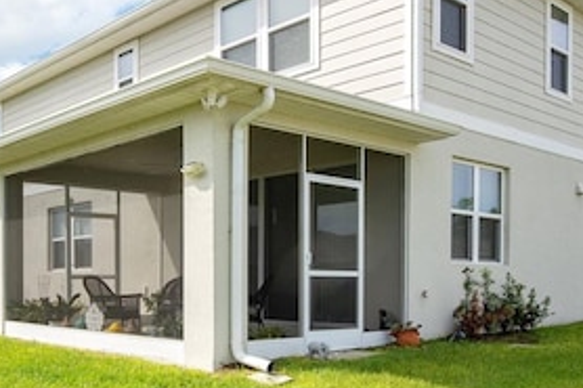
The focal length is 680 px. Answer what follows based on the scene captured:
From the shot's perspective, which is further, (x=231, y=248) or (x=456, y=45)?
(x=456, y=45)

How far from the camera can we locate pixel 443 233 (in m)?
9.54

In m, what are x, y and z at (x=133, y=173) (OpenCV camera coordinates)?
(-1.94, -0.26, 8.11)

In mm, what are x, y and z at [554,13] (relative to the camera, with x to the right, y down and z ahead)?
(4232, -2980, 11952)

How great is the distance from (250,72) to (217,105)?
54 centimetres

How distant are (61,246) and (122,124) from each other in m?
2.34

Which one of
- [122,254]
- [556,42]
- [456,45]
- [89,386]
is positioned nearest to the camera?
[89,386]

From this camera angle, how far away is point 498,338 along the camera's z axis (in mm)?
9869

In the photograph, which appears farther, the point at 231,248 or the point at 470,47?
the point at 470,47

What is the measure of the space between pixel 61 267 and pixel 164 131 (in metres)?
3.06

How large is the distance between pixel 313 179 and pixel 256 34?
3.52 meters

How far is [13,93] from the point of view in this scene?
16469 mm

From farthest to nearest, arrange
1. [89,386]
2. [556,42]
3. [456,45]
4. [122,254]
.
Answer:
[556,42]
[456,45]
[122,254]
[89,386]

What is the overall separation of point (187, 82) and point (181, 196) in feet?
4.43

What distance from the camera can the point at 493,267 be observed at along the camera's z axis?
1051 centimetres

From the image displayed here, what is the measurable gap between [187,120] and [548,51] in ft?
23.1

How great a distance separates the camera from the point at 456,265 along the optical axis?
985 centimetres

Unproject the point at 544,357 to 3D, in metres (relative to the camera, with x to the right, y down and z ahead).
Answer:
(2.81, 1.86, 8.40)

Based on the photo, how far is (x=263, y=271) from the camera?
8.66 m

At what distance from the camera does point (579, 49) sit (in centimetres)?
1271

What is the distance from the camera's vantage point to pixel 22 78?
15.5 metres

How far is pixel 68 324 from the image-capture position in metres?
9.08
